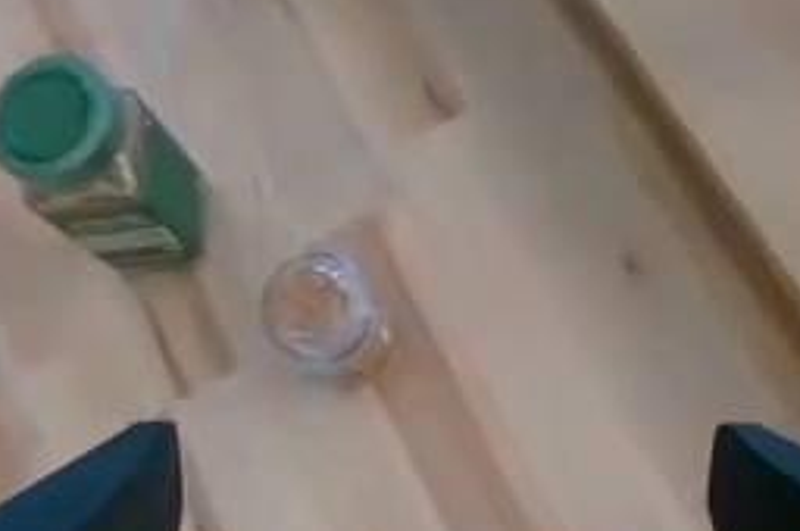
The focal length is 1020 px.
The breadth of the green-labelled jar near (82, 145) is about 5.0 cm.
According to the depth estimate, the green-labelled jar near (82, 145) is 32.6 cm from the camera.
